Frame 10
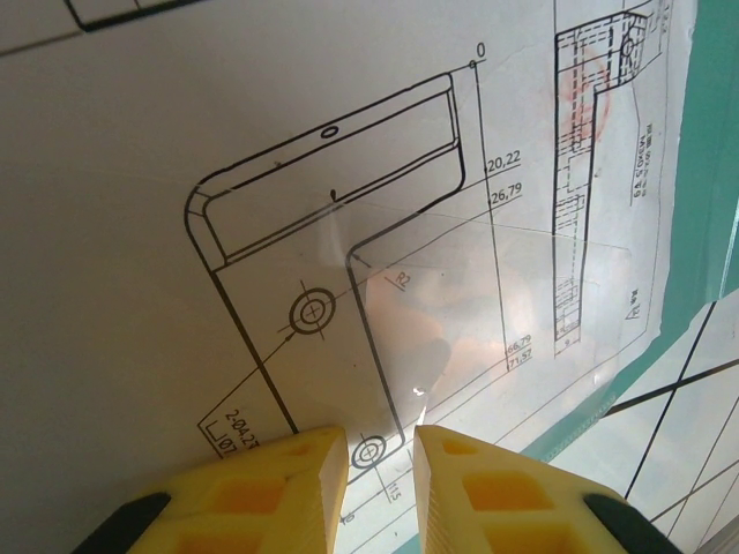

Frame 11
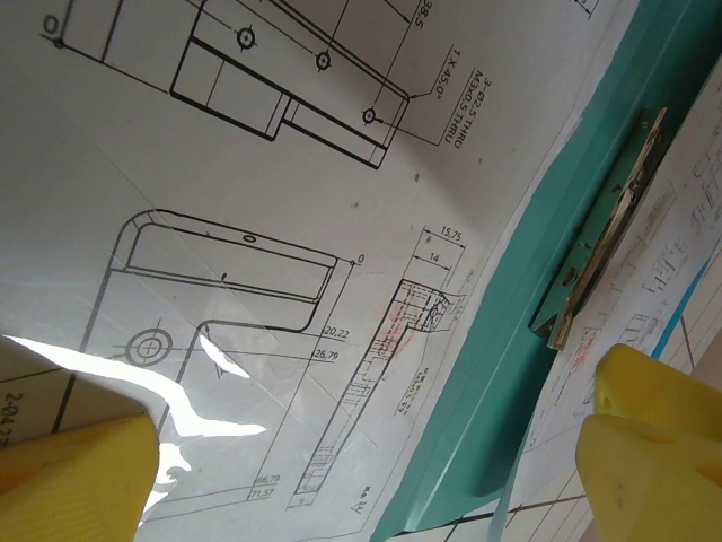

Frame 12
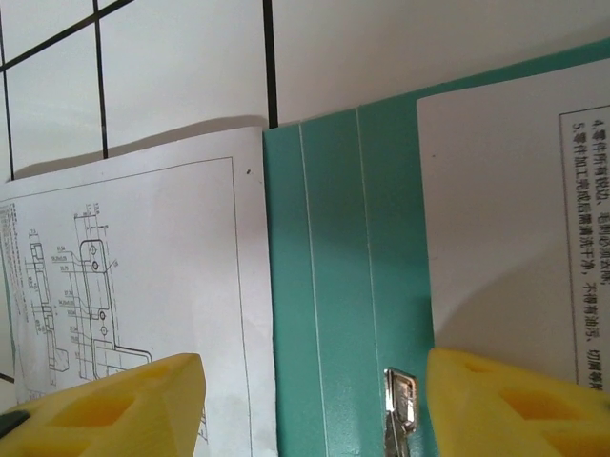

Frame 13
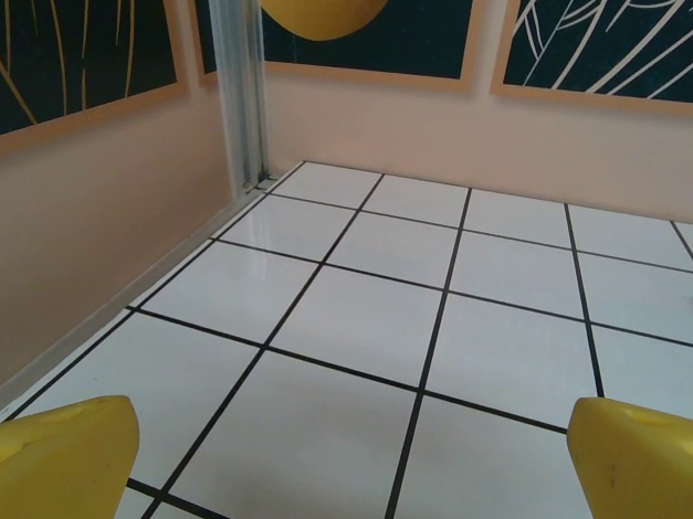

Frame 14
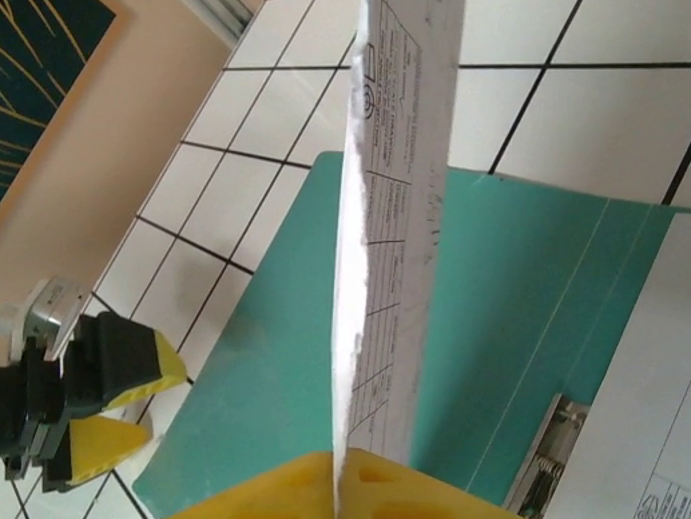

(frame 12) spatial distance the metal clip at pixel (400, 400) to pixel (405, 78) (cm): 8.7
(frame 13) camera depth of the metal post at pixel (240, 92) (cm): 48.3
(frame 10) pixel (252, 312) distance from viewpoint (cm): 6.4
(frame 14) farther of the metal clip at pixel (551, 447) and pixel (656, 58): pixel (656, 58)
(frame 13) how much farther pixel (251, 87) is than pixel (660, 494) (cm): 41.9
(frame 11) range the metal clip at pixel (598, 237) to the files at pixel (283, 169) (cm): 13.4
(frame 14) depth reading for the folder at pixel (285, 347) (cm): 37.1
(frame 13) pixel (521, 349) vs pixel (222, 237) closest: pixel (521, 349)
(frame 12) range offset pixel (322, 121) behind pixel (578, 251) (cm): 3.2
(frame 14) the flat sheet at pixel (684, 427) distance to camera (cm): 21.6
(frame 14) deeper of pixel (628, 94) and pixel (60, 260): pixel (60, 260)
